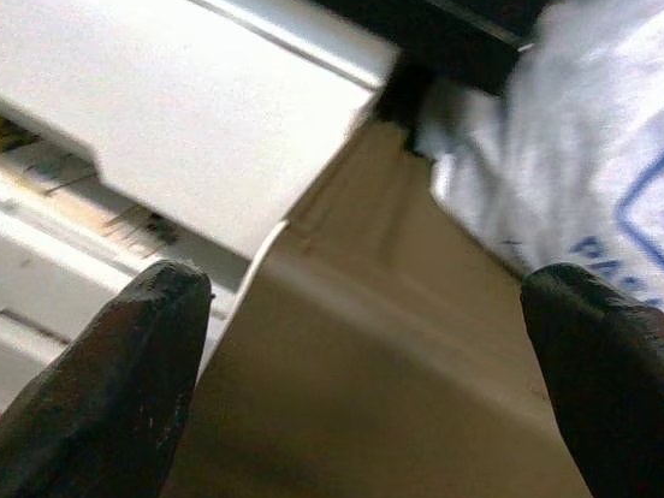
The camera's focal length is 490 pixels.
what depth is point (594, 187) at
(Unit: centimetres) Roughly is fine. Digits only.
25
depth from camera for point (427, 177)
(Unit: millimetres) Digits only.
334
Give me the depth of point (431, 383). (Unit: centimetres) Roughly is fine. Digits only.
18
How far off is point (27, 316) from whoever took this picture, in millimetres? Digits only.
517
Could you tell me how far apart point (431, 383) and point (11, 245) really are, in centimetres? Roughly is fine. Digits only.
44
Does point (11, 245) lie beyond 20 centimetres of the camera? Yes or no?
Yes.
